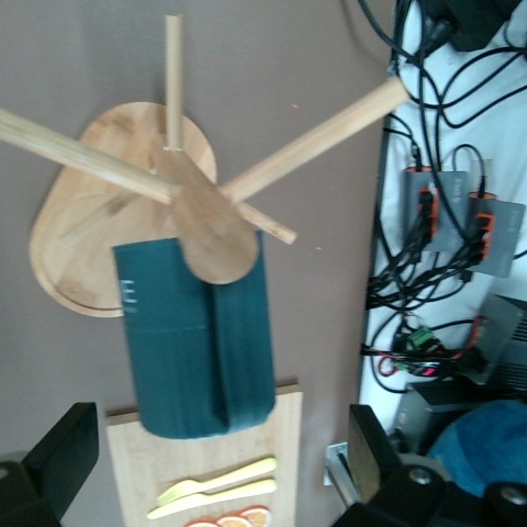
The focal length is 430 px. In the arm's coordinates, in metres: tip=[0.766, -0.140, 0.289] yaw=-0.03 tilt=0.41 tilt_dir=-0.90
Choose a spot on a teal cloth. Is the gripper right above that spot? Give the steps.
Teal cloth: pixel (193, 335)
Spot straight below the gripper: (210, 391)
Error right in the picture ≈ -0.004 m
Error up in the picture ≈ 0.023 m
Picture right, in the arm's axes = (cos(yaw), sin(yaw)) = (cos(-0.03), sin(-0.03)) = (1.000, -0.030)
Picture up, in the arm's axes = (-sin(yaw), cos(yaw)) = (0.030, 1.000)
Move = error right × picture right + error up × picture up = -0.004 × (1.000, -0.030) + 0.023 × (0.030, 1.000) = (-0.003, 0.023) m
New position = tip + move = (0.766, -0.140) + (-0.003, 0.023) = (0.763, -0.117) m
Distance to move = √((-0.003)² + 0.023²) = 0.023 m
Lined up (within 0.02 m)? 0.023 ≥ 0.02, so no
